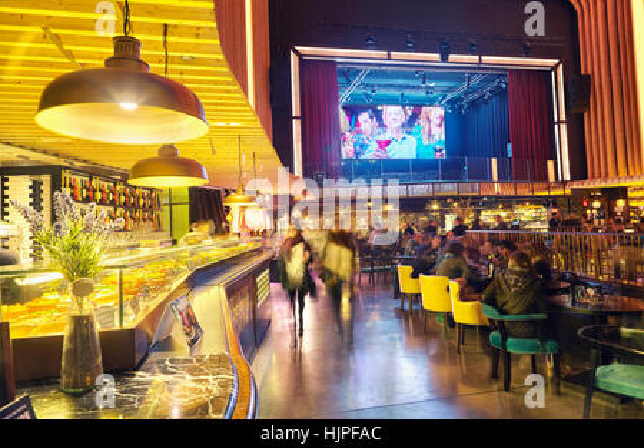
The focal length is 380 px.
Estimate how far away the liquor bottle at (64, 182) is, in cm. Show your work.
Edge pixels: (66, 169), (66, 191)
Physical span ≈ 38.4 cm
Span in pixels = 191 - 169 = 22 px
Depth = focal length · physical span / span in pixels = 380 · 38.4 / 22 = 663.3 cm
